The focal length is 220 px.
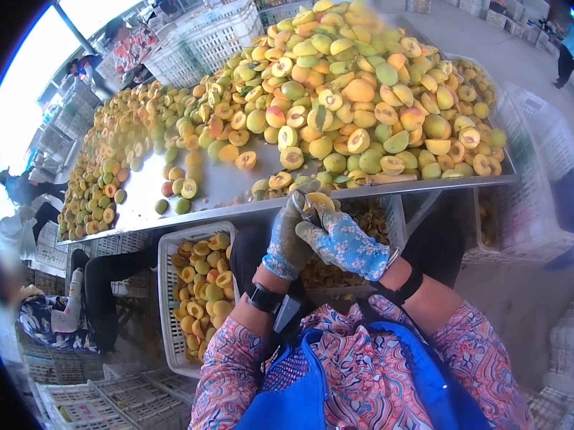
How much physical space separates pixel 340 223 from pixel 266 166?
0.350 metres

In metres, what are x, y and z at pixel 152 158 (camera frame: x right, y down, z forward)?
(-0.567, -0.236, 0.778)

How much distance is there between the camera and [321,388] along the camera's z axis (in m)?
0.166

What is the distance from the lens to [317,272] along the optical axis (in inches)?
26.32

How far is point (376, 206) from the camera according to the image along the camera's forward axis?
807mm

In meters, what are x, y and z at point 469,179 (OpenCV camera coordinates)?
(0.415, -0.087, 0.374)

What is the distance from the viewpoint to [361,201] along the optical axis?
2.686ft

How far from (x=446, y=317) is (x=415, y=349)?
0.116 metres

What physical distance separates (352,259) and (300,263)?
99 mm

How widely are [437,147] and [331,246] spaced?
37.2cm

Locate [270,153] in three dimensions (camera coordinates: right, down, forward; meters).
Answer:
(-0.048, -0.172, 0.602)

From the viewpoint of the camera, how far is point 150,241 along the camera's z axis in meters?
1.088

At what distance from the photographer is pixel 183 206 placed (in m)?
0.613

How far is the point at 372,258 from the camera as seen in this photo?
0.276 m

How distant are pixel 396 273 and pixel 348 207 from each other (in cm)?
57.7

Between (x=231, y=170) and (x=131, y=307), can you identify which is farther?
(x=131, y=307)

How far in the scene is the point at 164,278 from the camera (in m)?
0.729

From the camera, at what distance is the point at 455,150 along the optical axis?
16.46 inches

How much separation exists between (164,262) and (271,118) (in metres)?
0.647
